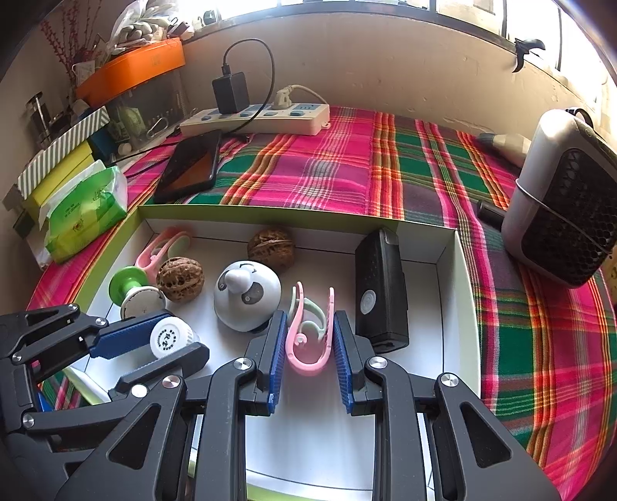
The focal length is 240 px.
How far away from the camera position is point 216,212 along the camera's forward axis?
0.151 m

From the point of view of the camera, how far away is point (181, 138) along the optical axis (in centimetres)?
34.3

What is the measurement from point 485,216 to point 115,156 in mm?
637

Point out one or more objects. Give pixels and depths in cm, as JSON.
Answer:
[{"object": "pink clip", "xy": [310, 339], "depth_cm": 11.2}, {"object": "panda toy", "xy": [246, 295], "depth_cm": 12.0}, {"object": "plaid cloth", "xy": [347, 169], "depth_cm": 22.1}]

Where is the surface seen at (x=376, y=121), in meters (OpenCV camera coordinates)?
(0.110, -0.215, 0.314)

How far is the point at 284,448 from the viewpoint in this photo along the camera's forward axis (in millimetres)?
89

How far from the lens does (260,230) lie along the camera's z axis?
0.154 meters

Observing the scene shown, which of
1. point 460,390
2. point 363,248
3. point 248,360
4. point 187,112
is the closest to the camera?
point 460,390

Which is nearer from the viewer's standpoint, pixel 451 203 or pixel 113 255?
pixel 113 255

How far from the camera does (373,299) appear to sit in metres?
0.115

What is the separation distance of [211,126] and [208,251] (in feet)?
0.861

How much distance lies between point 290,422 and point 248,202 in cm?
16.9

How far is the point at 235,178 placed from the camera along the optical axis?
0.737 feet

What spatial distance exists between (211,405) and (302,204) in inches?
6.29

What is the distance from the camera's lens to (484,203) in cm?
17.6

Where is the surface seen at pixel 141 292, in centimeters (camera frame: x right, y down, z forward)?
(-9.7, 2.0, 11.4)

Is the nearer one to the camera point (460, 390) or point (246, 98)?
point (460, 390)

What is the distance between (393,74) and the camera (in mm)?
302
